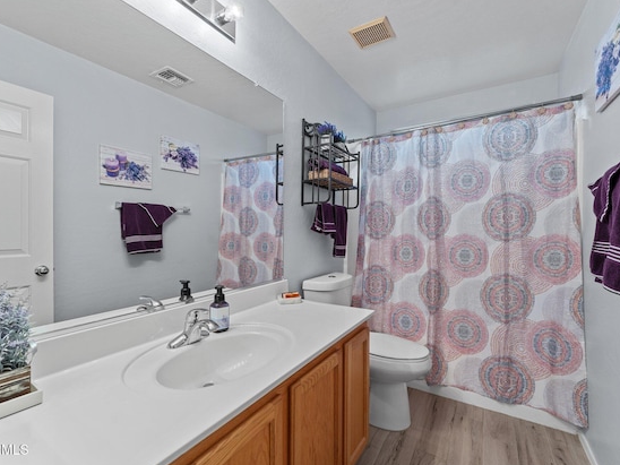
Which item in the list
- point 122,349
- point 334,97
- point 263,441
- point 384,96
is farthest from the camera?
point 384,96

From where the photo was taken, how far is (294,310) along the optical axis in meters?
1.43

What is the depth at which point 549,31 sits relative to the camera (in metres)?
1.83

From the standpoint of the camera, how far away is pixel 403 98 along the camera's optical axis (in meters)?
2.74

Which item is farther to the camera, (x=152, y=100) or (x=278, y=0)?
(x=278, y=0)

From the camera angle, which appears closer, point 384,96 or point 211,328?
point 211,328

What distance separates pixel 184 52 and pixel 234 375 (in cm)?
120

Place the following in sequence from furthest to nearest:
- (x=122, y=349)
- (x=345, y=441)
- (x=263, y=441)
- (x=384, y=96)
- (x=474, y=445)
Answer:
(x=384, y=96) → (x=474, y=445) → (x=345, y=441) → (x=122, y=349) → (x=263, y=441)

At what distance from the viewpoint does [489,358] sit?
73.9 inches

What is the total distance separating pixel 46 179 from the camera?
79 cm

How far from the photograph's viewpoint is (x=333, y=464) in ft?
3.69

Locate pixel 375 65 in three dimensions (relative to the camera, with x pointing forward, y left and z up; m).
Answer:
(2.19, -0.47, 1.21)

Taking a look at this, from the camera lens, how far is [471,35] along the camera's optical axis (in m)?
1.88

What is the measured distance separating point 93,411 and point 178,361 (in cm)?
31

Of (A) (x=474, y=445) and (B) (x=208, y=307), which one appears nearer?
(B) (x=208, y=307)

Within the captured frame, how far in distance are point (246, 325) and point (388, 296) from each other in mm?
1258

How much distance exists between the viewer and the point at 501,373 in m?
1.85

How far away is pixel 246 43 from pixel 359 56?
952 mm

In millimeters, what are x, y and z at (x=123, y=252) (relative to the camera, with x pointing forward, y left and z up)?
(960, 590, -64)

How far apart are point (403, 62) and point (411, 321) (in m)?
1.83

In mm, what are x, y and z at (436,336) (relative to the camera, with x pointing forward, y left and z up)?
(2025, -837, -690)

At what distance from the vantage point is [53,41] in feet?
2.61

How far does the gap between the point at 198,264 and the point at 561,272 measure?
74.5 inches
